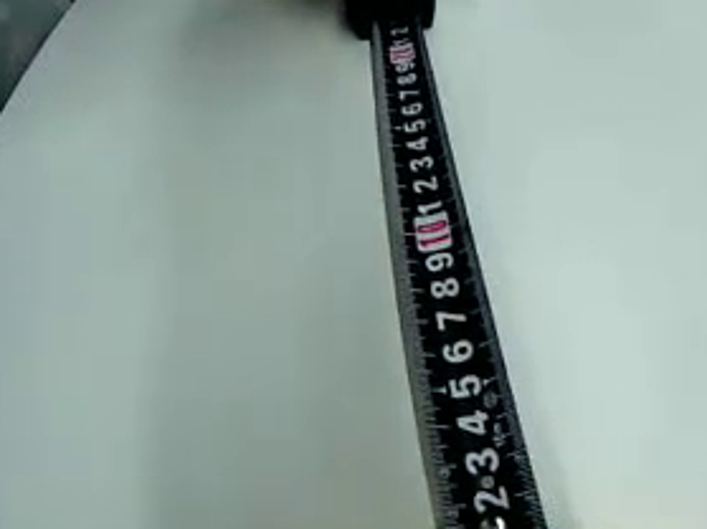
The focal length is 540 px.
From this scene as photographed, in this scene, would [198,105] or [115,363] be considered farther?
[198,105]

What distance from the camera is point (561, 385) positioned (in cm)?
13.7

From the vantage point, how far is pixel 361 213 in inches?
7.36

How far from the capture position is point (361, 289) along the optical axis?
0.170 metres

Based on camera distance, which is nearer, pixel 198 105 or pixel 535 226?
pixel 535 226

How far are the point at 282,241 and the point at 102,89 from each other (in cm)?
19.8

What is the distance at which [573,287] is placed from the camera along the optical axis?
0.497 feet

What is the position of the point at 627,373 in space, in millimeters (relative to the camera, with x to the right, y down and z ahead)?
(75, 31, 133)

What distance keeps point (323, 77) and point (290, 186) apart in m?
0.066

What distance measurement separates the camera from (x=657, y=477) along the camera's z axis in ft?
0.380

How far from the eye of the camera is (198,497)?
0.147 m

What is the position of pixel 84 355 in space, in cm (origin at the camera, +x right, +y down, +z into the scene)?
(-10.7, 3.2, 18.8)

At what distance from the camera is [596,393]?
0.133 meters

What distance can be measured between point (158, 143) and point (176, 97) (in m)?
0.033

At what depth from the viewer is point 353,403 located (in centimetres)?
15.1

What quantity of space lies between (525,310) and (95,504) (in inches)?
6.21

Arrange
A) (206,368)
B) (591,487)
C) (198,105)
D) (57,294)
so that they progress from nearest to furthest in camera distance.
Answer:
(591,487), (206,368), (57,294), (198,105)

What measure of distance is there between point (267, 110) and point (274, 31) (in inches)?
2.76

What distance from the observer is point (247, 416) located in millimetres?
157

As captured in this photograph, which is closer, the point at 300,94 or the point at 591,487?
the point at 591,487

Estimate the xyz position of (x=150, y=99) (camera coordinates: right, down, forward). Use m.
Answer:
(-0.114, -0.087, 0.268)

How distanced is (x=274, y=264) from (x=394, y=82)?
0.288 feet

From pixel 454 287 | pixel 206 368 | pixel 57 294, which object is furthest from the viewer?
pixel 57 294
